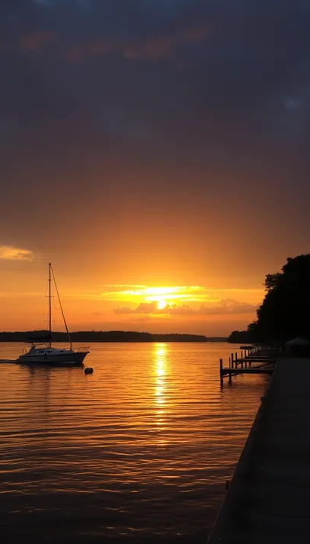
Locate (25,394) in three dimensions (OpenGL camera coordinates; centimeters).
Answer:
(-1076, -1024, -4590)

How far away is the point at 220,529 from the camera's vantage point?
8.15 metres

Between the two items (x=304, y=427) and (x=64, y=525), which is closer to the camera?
(x=64, y=525)

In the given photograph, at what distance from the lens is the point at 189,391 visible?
48241 millimetres

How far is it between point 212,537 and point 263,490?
2539mm

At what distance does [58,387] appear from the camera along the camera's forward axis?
53.9 m

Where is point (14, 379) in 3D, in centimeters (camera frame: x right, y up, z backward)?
(-1625, -1252, -6403)

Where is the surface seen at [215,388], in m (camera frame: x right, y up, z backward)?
(5.67, -10.88, -51.09)

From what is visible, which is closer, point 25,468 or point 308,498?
point 308,498

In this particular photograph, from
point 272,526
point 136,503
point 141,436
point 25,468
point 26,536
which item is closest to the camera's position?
point 272,526

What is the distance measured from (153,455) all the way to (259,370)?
113 feet

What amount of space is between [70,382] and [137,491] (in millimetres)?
46844

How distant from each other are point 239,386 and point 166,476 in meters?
38.8

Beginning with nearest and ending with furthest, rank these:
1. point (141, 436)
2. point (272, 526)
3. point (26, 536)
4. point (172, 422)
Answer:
point (272, 526)
point (26, 536)
point (141, 436)
point (172, 422)

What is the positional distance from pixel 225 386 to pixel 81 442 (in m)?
33.2

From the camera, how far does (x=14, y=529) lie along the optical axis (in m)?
12.3

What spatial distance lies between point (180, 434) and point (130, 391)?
23.9m

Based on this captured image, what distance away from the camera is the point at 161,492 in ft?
49.9

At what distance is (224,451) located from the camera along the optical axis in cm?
2100

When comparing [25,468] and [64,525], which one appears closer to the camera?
[64,525]

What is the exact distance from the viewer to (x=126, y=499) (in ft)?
48.1

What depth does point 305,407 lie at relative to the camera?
20959 millimetres

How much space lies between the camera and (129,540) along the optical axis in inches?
455
